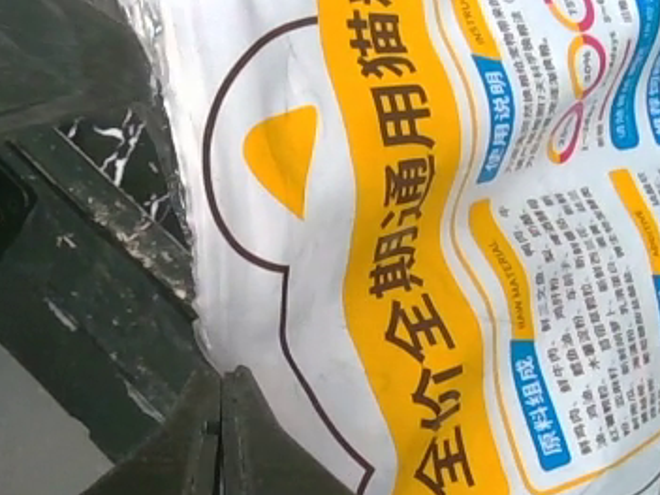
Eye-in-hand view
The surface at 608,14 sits 23.5 centimetres from the camera.
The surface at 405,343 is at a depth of 19.5 centimetres.
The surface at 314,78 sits 17.3 centimetres from the camera.
